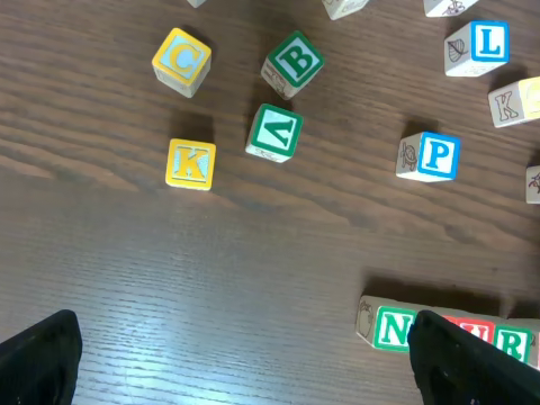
### Sweeping a ruler's edge top-to-bottom across the picture, which object does it meet first, the yellow-topped cube located at (190, 156) or the block located at (183, 57)?
the block

### For 'the gripper does not have the wooden cube located at (525, 101) on its ___ side' to be inaccurate in the camera view, which word goes in the blank, left or right?
right

### Viewed upside down, would the yellow-topped cube located at (190, 156) look lower in the photo than the block located at (183, 57)?
no

### From which side should air be blown at the wooden cube located at (525, 101) to move it toward the photo's middle, left or right?
right

### Between the block located at (183, 57) and the image centre, which has the larger pixel x-coordinate, the object or the centre?
the centre

### With the least rotation, the arm should get the block located at (183, 57) off the edge of the image. Should the camera yaw left or right?
right

